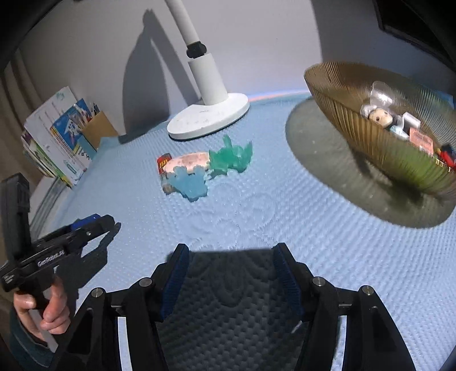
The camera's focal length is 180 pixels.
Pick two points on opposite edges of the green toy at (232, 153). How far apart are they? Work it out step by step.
Physical size ≈ 4.8 cm
Opposite edges: (209, 155), (252, 153)
Size in pixels = sqrt((252 - 209)^2 + (155 - 153)^2) = 43 px
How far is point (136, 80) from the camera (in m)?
0.330
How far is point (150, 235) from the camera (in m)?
0.167
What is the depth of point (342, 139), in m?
0.168
